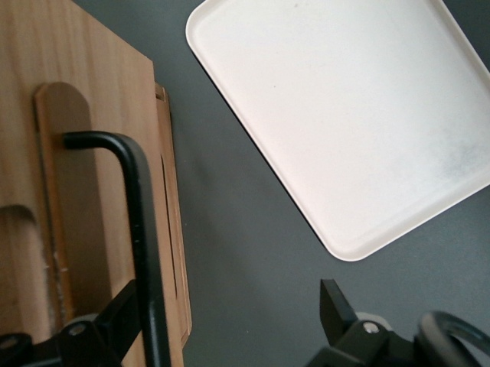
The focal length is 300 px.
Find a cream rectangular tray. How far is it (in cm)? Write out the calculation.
Pixel: (361, 95)
Opposite edges: (260, 149), (454, 20)
Size in the image = sqrt((454 - 260)**2 + (149 - 20)**2) = 233 px
Real size ~ 27.1 cm
Depth = focal length * real size / size in the image = 300 * 27.1 / 233 = 34.9 cm
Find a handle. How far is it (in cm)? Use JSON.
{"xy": [130, 154], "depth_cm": 12.9}
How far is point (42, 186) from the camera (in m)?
0.13
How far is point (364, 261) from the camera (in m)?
0.39
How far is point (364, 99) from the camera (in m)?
0.36
